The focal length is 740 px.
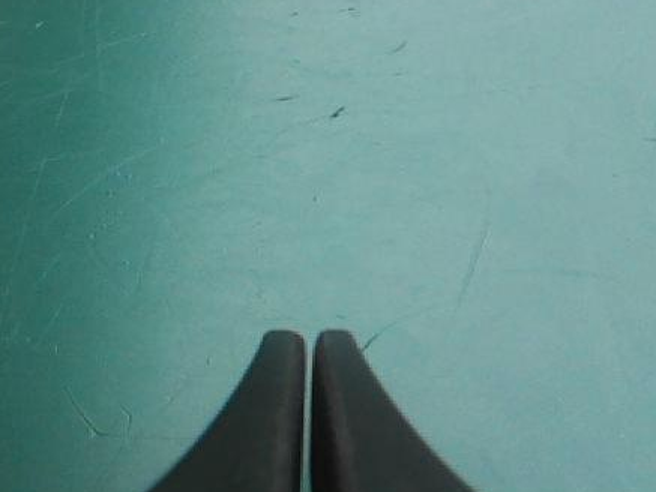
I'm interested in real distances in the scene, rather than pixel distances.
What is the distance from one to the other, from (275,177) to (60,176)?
67 millimetres

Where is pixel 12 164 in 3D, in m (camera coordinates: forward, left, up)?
(0.230, 0.100, 0.026)

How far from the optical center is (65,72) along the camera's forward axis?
0.24 metres

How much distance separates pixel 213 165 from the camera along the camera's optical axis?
0.761 ft

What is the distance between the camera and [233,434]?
0.09m

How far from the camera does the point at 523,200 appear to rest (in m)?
0.23

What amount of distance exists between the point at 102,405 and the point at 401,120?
125 mm

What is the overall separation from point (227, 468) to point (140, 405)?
0.14 meters

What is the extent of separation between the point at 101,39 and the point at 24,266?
81mm

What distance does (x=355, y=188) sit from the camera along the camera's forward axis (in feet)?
0.76

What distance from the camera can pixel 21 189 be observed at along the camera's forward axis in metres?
0.23

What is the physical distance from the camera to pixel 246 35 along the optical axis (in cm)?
24.6

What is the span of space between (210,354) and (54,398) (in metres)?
0.04

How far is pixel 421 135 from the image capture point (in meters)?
0.24

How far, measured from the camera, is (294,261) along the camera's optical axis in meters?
0.22

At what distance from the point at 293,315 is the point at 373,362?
2.6 cm

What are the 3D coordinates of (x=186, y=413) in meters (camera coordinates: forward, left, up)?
(0.210, 0.039, -0.046)

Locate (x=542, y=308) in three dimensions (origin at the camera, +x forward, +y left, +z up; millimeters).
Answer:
(221, -62, -18)
